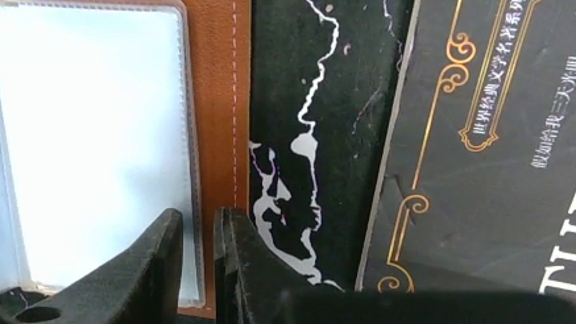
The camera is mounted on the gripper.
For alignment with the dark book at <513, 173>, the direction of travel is right.
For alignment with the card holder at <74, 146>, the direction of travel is left.
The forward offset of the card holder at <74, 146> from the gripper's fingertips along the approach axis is 1.8 cm.
